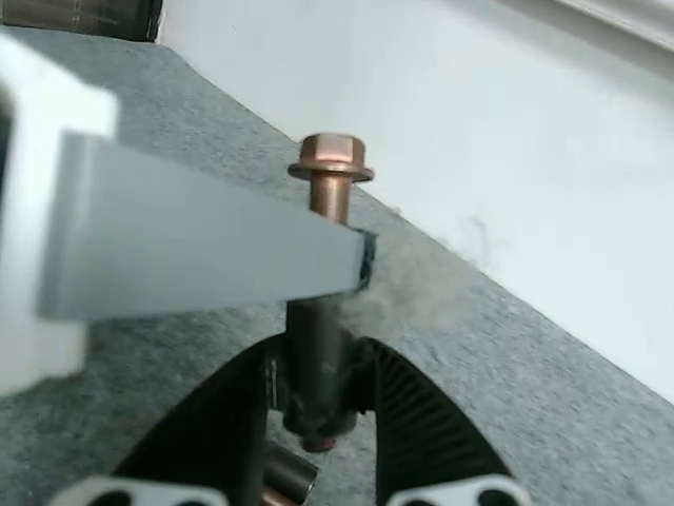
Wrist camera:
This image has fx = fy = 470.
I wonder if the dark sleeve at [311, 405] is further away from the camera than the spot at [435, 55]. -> no
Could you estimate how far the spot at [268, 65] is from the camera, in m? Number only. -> 0.58
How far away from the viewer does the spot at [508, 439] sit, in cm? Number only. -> 30
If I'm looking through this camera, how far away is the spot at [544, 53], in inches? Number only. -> 16
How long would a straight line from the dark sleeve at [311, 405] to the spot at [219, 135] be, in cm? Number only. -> 46
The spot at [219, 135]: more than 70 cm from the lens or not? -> no
